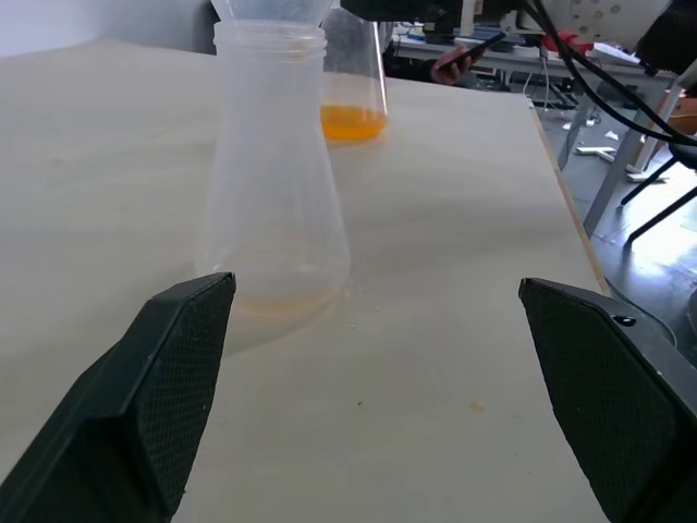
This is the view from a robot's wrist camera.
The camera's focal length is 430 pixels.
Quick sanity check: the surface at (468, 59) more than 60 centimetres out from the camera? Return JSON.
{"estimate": true}

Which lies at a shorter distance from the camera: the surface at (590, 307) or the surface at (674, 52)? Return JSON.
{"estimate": "surface at (590, 307)"}

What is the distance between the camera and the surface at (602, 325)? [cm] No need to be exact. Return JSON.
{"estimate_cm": 7}

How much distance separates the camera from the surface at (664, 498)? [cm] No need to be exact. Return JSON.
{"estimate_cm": 6}

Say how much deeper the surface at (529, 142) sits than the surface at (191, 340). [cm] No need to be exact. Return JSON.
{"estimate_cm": 42}

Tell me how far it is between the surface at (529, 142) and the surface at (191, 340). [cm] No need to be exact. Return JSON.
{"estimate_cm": 51}

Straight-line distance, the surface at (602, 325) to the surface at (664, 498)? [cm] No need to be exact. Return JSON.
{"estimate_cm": 3}

